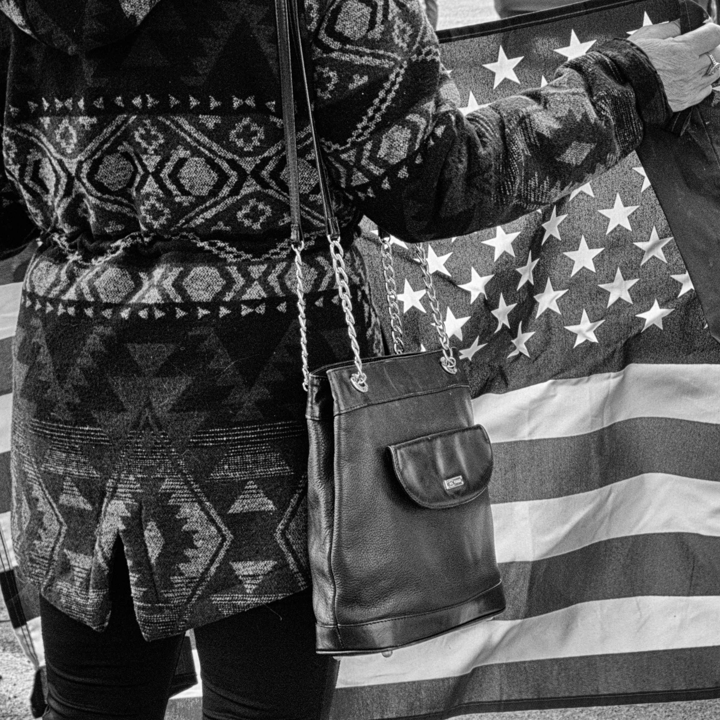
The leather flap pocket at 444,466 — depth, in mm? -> It's about 1558 millimeters away.
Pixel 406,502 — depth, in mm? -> It's about 1537 millimeters away.
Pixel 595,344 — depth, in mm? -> It's about 2299 millimeters away.
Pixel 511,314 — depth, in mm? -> It's about 2321 millimeters away.
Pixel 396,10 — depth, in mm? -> It's about 1454 millimeters away.
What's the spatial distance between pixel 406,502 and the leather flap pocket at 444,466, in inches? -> roughly 2.7 inches
